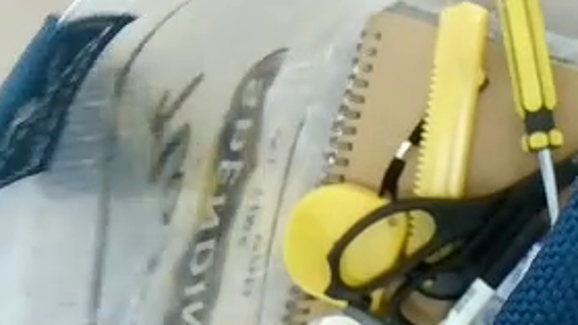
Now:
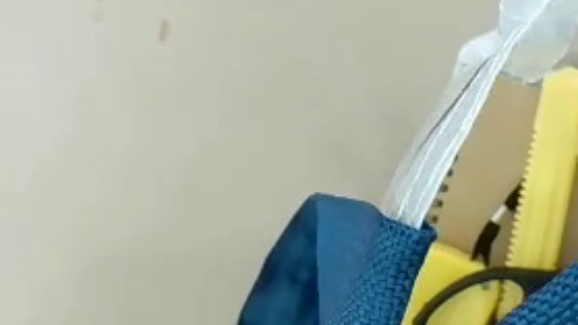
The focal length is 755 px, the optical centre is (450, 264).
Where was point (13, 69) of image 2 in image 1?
out of view
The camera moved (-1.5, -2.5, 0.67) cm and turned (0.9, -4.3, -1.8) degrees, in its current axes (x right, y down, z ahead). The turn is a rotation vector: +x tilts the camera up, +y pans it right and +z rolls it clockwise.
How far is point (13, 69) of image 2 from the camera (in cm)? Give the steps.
Same point in image 1: out of view, so can't triangulate
Depth by eye ≈ 51.1 cm
